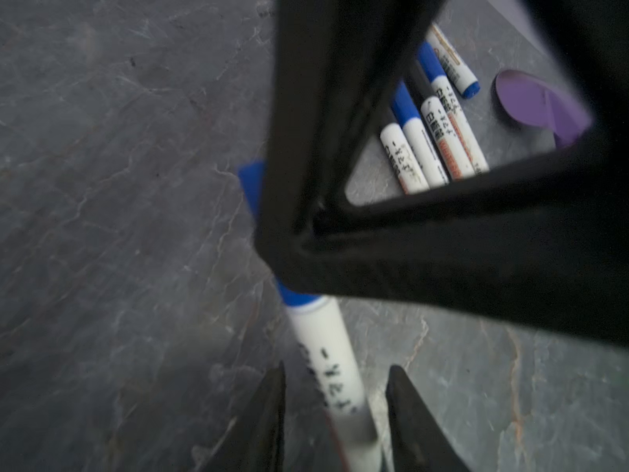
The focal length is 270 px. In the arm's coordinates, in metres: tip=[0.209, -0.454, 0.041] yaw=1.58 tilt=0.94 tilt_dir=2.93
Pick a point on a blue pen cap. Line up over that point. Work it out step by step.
Blue pen cap: at (402, 105)
Going straight down, the gripper lands at: (328, 385)
Gap right in the picture ≈ 0.054 m
Gap up in the picture ≈ 0.153 m
Picture right, in the arm's axes = (cos(yaw), sin(yaw)) = (cos(1.58), sin(1.58)) = (-0.009, 1.000)
Picture up, in the arm's axes = (-sin(yaw), cos(yaw)) = (-1.000, -0.009)
Move = gap right × picture right + gap up × picture up = 0.054 × (-0.009, 1.000) + 0.153 × (-1.000, -0.009) = (-0.153, 0.053) m
New position = tip + move = (0.209, -0.454) + (-0.153, 0.053) = (0.056, -0.401) m
Length of the move = √((-0.153)² + 0.053²) = 0.162 m
Lined up already (within 0.02 m)? 0.162 ≥ 0.02, so no
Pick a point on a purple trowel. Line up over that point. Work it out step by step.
Purple trowel: at (536, 104)
Going straight down, the gripper lands at: (328, 385)
Gap right in the picture ≈ 0.177 m
Gap up in the picture ≈ 0.184 m
Picture right, in the arm's axes = (cos(yaw), sin(yaw)) = (cos(1.58), sin(1.58)) = (-0.009, 1.000)
Picture up, in the arm's axes = (-sin(yaw), cos(yaw)) = (-1.000, -0.009)
Move = gap right × picture right + gap up × picture up = 0.177 × (-0.009, 1.000) + 0.184 × (-1.000, -0.009) = (-0.186, 0.175) m
New position = tip + move = (0.209, -0.454) + (-0.186, 0.175) = (0.023, -0.279) m
Length of the move = √((-0.186)² + 0.175²) = 0.255 m
Lined up already (within 0.02 m)? 0.255 ≥ 0.02, so no
